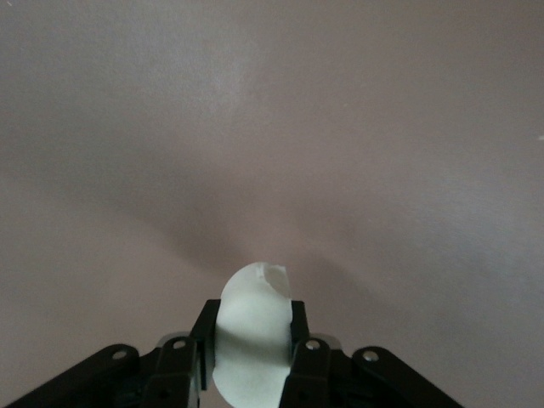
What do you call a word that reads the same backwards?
A palindrome
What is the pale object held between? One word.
Jaws
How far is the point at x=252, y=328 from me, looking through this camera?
5.1 inches
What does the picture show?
A black two-fingered gripper holds a smooth, rounded white object above a plain greyish surface.
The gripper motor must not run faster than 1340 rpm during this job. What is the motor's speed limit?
The motor's speed limit is 1340 rpm.
